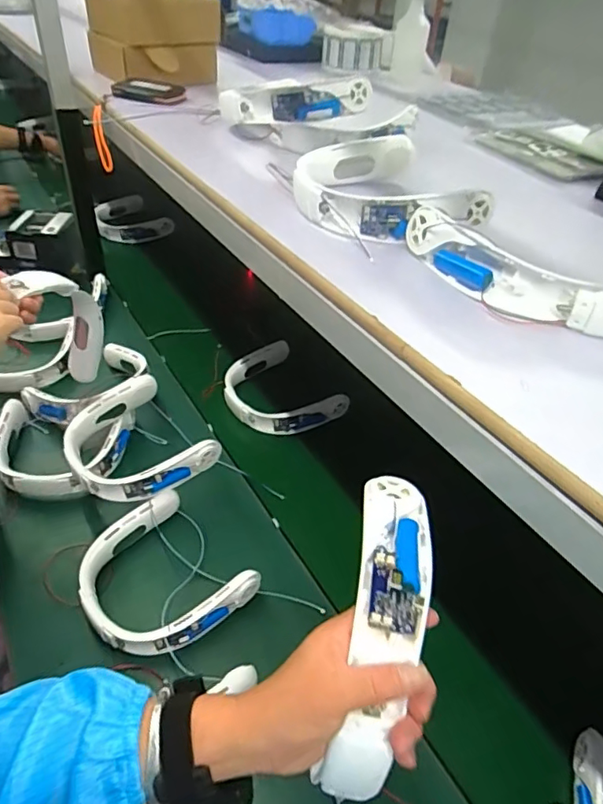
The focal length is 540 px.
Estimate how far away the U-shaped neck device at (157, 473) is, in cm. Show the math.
Edge pixels: (105, 500), (209, 439)
True span ≈ 20.7 cm
Apparent span = √((209 − 105)² + (500 − 439)²) = 121 px
Depth = focal length × true span ÷ apparent span = 540 × 20.7 ÷ 121 = 92.4 cm
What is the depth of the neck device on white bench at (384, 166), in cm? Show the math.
Edge pixels: (309, 221), (485, 191)
True span ≈ 22.2 cm
Apparent span = √((485 − 309)² + (221 − 191)²) = 179 px
Depth = focal length × true span ÷ apparent span = 540 × 22.2 ÷ 179 = 67.0 cm
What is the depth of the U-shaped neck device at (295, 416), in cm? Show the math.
Edge pixels: (238, 359), (316, 428)
True span ≈ 22.4 cm
Apparent span = √((316 − 238)² + (428 − 359)²) = 104 px
Depth = focal length × true span ÷ apparent span = 540 × 22.4 ÷ 104 = 116.3 cm
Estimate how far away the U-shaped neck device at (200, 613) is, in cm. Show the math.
Edge pixels: (179, 498), (79, 599)
True span ≈ 20.8 cm
Apparent span = √((179 − 79)² + (599 − 498)²) = 142 px
Depth = focal length × true span ÷ apparent span = 540 × 20.8 ÷ 142 = 79.1 cm
